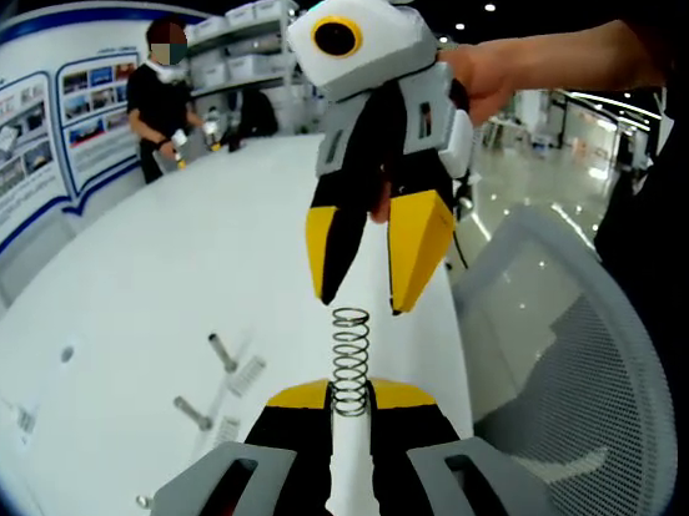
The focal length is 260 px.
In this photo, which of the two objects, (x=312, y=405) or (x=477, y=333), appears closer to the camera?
(x=312, y=405)

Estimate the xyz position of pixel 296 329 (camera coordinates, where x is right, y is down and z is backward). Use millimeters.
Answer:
(-59, 88, -315)

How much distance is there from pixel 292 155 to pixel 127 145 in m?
1.853

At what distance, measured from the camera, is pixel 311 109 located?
266.9cm

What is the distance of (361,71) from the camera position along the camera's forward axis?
120 millimetres

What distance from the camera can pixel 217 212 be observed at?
61.0 centimetres

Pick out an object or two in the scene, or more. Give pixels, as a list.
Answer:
- small coiled steel-wire spring (350, 353)

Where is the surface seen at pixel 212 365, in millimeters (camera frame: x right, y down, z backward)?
(-154, 127, -265)

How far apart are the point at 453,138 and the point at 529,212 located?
0.237 meters

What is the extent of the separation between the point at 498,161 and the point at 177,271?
4.793 meters

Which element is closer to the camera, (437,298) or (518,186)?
(437,298)

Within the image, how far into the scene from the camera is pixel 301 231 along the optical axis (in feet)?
1.678

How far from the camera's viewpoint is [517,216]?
10.90 inches

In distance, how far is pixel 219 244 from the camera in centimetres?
48.1

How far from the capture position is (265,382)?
25.3 centimetres

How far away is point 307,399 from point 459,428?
0.205 meters

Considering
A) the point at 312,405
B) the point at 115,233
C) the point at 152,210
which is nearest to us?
the point at 312,405

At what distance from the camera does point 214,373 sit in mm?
258
